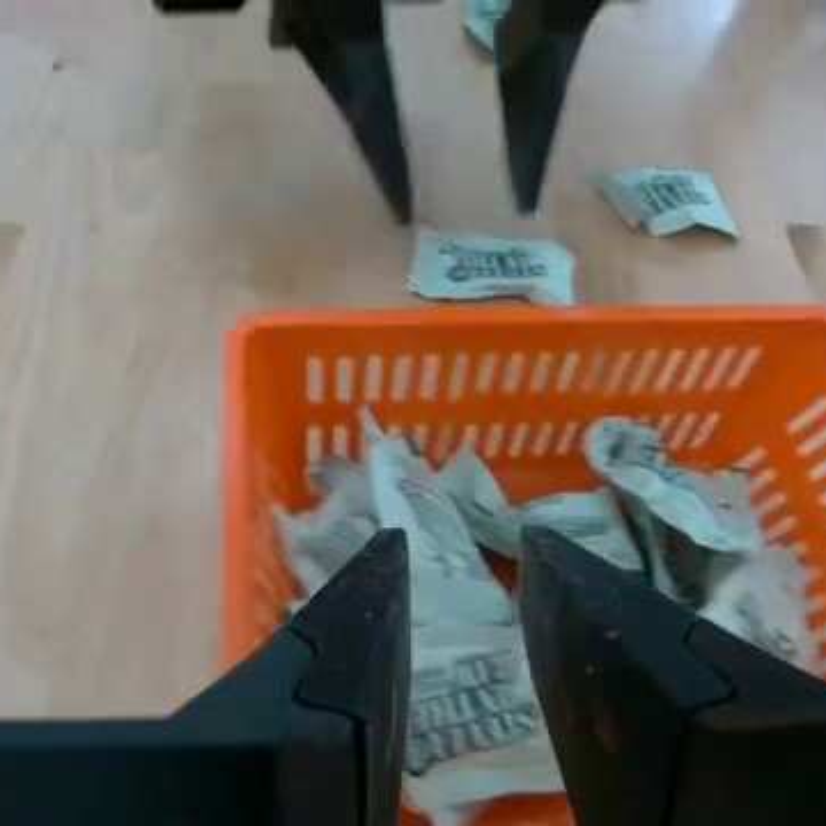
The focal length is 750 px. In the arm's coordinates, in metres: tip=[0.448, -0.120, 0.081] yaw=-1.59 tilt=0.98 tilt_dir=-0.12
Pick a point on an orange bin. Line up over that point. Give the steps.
Orange bin: at (753, 382)
Spot straight below the gripper: (383, 704)
Offset right in the picture: about 0.094 m
Offset up in the picture: about 0.074 m
Picture right, in the arm's axes = (cos(yaw), sin(yaw)) = (cos(-1.59), sin(-1.59)) = (-0.019, -1.000)
Picture up, in the arm's axes = (-sin(yaw), cos(yaw)) = (1.000, -0.019)
Move = offset right * picture right + offset up * picture up = 0.094 * (-0.019, -1.000) + 0.074 * (1.000, -0.019) = (0.072, -0.095) m
New position = tip + move = (0.448, -0.120) + (0.072, -0.095) = (0.520, -0.215) m
Length of the move = sqrt(0.072^2 + (-0.095)^2) = 0.119 m
Lined up already (within 0.02 m)? 0.119 >= 0.02, so no
